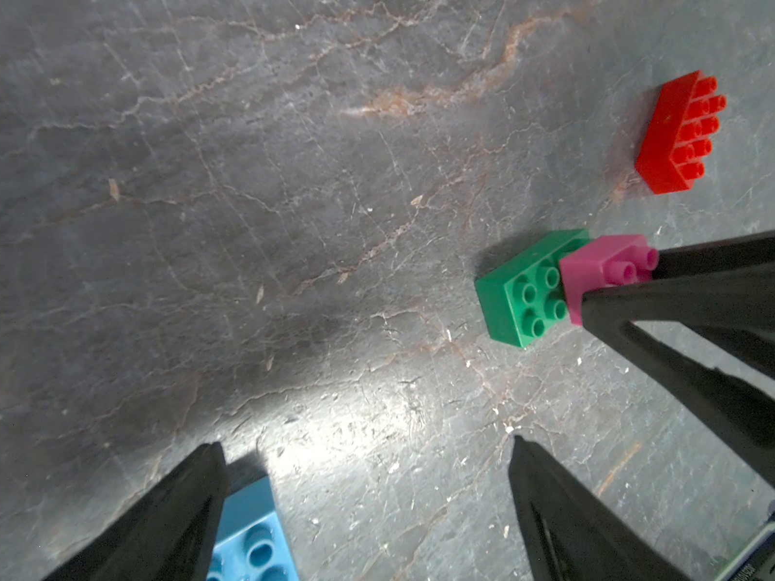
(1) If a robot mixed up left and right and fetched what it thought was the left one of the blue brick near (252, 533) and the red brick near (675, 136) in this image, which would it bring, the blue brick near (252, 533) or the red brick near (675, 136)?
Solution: the red brick
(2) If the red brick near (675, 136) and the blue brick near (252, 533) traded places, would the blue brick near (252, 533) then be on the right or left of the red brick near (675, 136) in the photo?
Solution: right
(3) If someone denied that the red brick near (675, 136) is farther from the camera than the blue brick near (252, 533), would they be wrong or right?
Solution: wrong
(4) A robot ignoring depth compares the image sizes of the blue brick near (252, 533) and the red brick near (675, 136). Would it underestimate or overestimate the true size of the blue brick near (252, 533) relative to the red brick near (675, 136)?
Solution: overestimate
